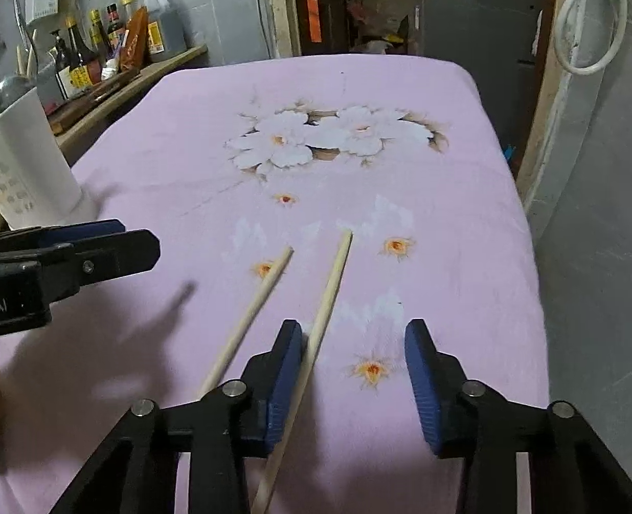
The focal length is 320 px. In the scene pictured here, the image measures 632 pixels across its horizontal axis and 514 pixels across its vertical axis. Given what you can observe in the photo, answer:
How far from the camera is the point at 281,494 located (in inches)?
3.51

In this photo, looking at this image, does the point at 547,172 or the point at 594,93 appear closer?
the point at 594,93

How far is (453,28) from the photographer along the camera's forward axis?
0.765 metres

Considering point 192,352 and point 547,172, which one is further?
point 547,172

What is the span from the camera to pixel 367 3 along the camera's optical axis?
140.4 centimetres

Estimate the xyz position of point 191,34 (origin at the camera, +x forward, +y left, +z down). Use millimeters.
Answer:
(671, 370, -613)

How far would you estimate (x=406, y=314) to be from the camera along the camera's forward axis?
0.129 meters

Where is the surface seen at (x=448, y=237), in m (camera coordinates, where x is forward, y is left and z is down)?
(0.155, -0.069, -0.010)

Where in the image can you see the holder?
(26, 165)

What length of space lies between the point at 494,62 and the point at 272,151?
3.445ft

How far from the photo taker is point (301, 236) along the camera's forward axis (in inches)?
6.61

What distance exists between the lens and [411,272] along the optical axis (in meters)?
0.143

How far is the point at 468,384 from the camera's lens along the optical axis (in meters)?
0.076

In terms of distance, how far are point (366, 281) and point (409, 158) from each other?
0.112 metres

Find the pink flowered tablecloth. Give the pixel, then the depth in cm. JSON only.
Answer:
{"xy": [399, 119], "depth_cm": 25.1}

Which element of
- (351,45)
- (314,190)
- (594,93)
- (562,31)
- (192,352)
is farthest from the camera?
(351,45)

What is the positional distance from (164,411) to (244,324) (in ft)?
0.217

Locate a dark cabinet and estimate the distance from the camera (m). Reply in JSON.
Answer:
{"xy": [476, 21], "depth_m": 0.722}

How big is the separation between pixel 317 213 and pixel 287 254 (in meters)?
0.034

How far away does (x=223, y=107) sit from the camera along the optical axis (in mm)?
320
